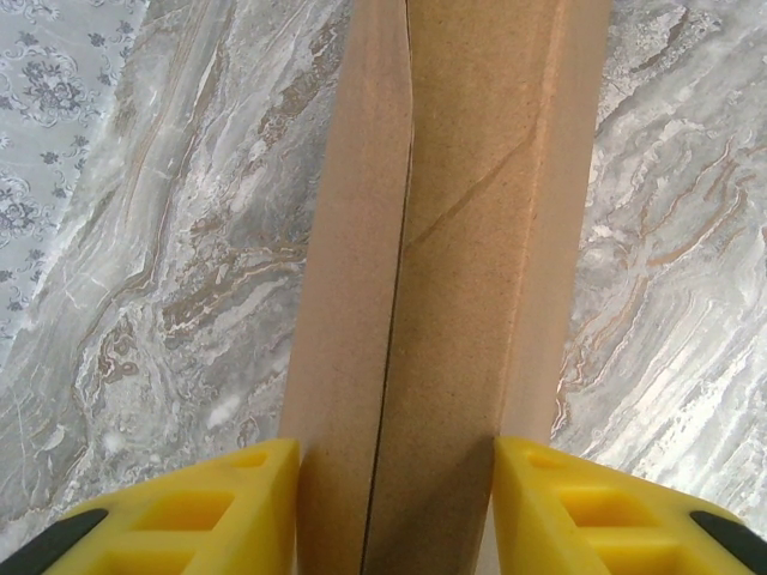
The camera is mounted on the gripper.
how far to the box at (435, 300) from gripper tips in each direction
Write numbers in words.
Right by zero inches, up by one inch and forward by one inch.
